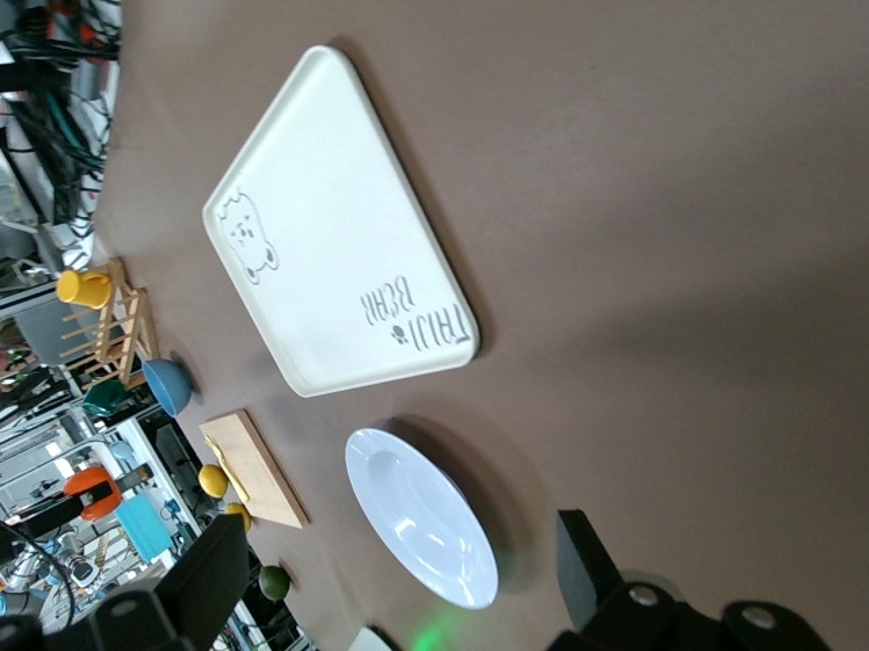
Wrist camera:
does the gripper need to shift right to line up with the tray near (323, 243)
No
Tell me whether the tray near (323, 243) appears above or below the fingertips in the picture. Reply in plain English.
The tray near (323, 243) appears above the fingertips in the picture.
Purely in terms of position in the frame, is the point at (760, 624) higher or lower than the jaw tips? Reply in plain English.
The point at (760, 624) is lower in the frame.
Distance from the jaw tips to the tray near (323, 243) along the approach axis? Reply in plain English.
Looking down the gripper's axis, the fingertips are behind the tray near (323, 243) by 35.4 centimetres.
